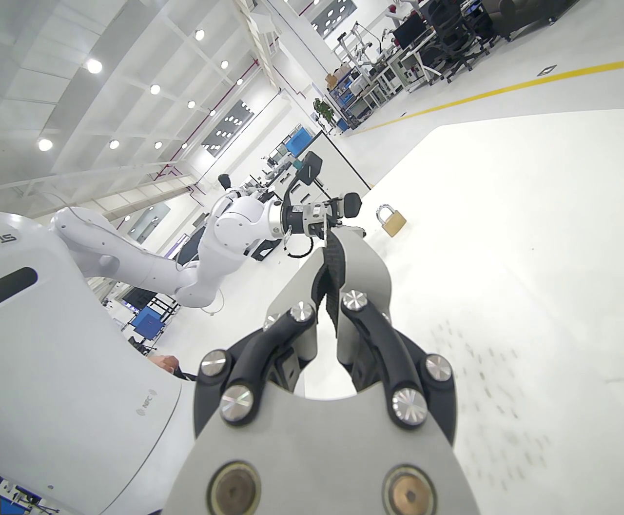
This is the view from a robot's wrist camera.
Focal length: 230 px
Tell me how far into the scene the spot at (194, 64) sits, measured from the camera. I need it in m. Roughly 4.278 m from the viewpoint.
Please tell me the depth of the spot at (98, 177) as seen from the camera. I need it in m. I'd say 4.280 m.
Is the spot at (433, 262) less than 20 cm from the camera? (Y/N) N
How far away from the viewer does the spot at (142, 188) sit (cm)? It's about 529.5 cm away.
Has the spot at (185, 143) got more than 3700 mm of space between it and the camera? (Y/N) Y
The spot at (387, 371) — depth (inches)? About 2.6 in from the camera.
